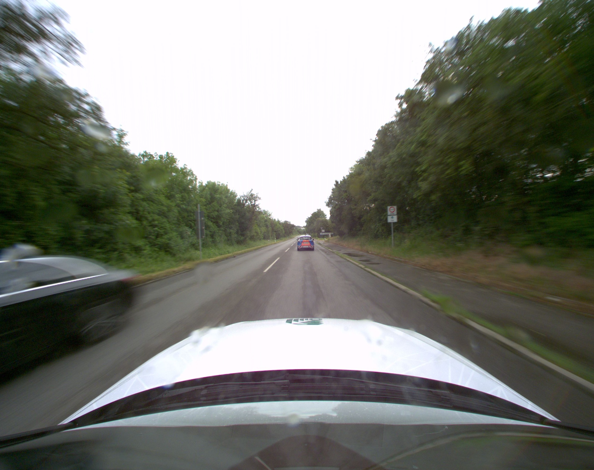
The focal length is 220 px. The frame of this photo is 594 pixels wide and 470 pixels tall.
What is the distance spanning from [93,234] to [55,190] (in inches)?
88.1

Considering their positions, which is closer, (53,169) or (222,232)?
(53,169)

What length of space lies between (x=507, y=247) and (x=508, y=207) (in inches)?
73.8

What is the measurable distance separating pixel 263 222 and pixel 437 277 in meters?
50.6

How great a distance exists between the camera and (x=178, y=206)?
67.4ft

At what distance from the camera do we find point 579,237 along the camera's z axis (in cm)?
539

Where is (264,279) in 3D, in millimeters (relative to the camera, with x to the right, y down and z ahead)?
(-1292, 1563, 7733)

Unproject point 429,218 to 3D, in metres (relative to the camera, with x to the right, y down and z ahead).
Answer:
(7.95, -0.90, 13.73)

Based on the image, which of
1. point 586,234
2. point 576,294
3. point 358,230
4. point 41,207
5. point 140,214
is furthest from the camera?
point 358,230

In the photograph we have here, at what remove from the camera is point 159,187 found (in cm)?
1854

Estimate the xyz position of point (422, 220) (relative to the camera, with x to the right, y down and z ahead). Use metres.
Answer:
(8.11, -0.88, 14.78)

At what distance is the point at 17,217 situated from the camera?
8.35m

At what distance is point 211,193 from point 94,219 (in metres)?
19.8

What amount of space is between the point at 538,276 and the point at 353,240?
19.1 metres

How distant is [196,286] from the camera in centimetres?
740

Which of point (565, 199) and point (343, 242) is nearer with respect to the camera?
point (565, 199)

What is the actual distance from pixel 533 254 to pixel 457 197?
431cm

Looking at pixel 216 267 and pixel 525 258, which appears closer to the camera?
pixel 525 258

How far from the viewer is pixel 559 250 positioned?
5785 mm

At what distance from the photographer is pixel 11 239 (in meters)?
8.02

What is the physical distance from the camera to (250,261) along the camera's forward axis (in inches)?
556

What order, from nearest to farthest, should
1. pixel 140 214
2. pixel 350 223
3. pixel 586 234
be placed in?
pixel 586 234 < pixel 140 214 < pixel 350 223

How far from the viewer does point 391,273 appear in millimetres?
8083
